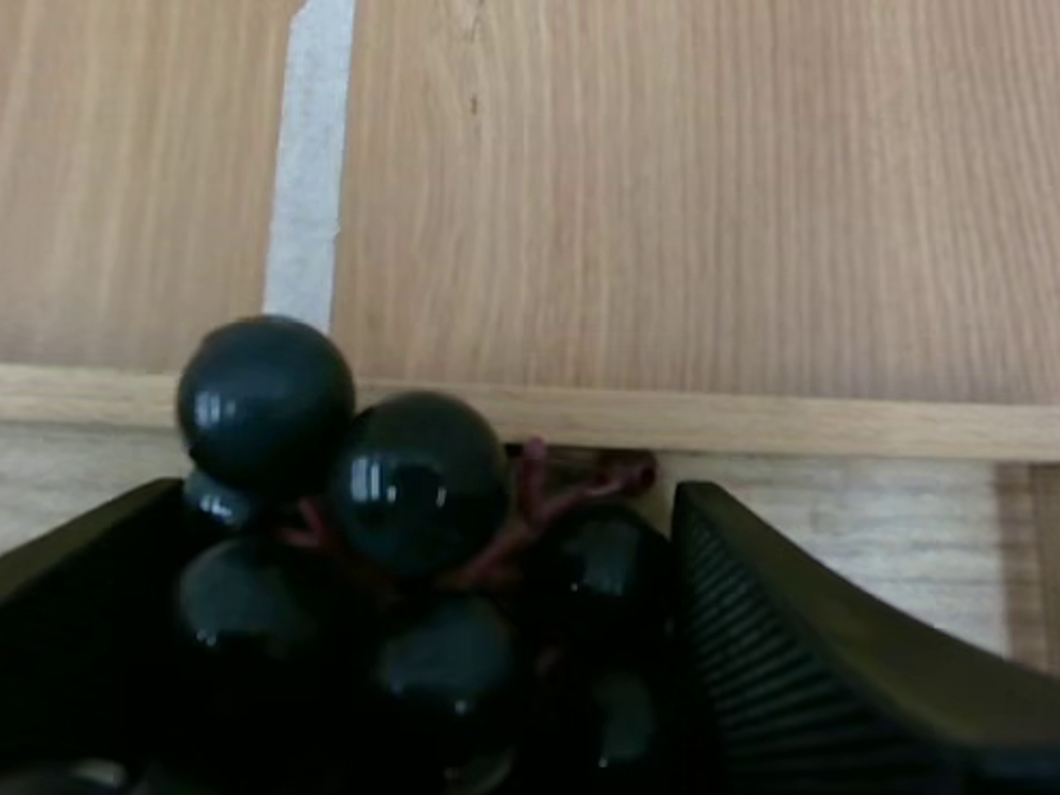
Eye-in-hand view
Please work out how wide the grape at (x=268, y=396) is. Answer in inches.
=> Approximately 0.7 in.
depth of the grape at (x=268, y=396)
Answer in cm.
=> The depth is 8.8 cm.
